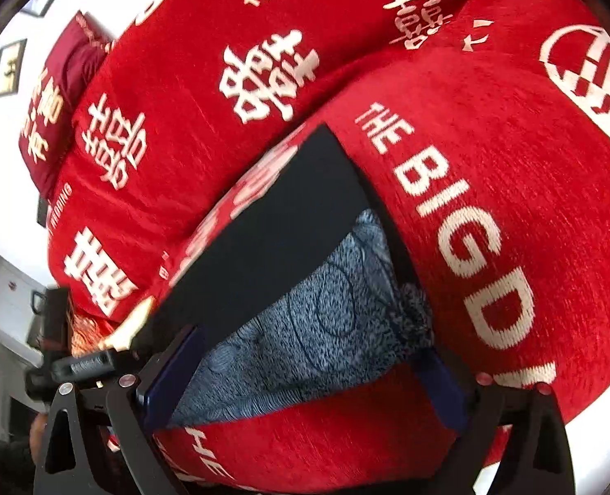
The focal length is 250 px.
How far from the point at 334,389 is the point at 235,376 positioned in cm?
7.7

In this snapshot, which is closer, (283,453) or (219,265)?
(283,453)

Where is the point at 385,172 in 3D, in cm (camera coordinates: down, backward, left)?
(-5.3, -16.6, -5.6)

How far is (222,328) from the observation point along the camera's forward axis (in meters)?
0.182

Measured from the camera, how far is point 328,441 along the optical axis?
11.9cm

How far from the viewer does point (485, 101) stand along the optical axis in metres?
0.131

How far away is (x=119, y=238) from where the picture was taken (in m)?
0.619

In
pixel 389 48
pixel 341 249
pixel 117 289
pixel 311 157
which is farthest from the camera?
pixel 117 289

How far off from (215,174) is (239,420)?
443 millimetres

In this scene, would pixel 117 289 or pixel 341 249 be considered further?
pixel 117 289

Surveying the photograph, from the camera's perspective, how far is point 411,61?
0.278 meters

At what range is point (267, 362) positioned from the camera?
5.60 inches

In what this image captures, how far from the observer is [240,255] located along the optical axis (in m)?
0.193

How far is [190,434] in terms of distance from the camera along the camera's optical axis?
7.77 inches

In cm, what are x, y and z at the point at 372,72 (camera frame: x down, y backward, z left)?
(-30.1, -34.5, -11.4)

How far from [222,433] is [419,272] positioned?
0.206 m

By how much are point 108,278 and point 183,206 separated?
48.3 centimetres
